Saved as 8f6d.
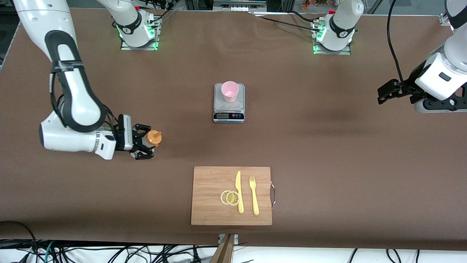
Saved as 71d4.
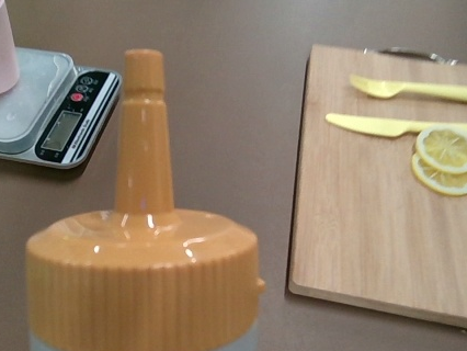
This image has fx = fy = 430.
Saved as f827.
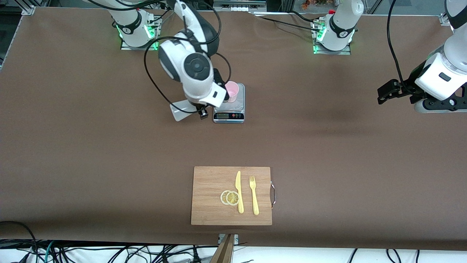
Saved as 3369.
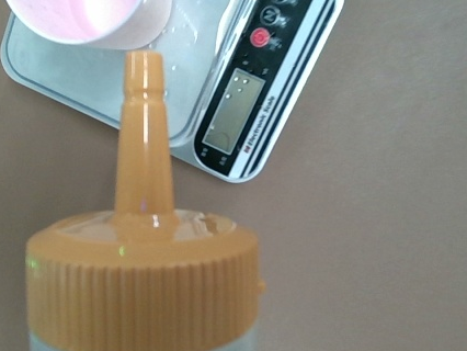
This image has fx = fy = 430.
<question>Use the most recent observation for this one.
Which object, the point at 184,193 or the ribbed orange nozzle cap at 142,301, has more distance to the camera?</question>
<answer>The point at 184,193</answer>
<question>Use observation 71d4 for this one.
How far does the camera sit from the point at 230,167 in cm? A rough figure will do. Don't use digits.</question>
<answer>Forty-two centimetres</answer>
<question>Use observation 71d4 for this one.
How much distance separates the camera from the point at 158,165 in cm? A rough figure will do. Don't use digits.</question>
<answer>Nine centimetres</answer>
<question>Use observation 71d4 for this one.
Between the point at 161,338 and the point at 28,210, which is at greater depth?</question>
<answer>The point at 28,210</answer>
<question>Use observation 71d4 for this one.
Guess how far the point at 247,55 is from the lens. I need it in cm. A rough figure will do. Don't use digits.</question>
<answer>Fifty-five centimetres</answer>
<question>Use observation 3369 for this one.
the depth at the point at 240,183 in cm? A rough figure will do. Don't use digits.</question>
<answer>Thirty-two centimetres</answer>
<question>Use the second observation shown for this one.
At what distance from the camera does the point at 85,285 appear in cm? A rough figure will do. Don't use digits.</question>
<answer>Seven centimetres</answer>
